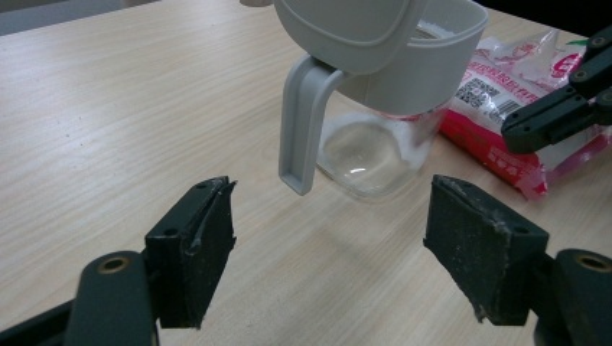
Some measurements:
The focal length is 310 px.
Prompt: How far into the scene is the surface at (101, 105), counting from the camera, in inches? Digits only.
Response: 10.2

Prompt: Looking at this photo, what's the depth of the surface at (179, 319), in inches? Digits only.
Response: 2.8

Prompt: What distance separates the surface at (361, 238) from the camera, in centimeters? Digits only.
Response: 18.3

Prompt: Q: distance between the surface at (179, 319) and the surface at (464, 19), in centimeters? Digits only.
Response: 18.6

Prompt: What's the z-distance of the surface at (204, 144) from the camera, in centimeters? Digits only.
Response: 23.1

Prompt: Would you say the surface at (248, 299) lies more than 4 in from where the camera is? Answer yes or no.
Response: Yes

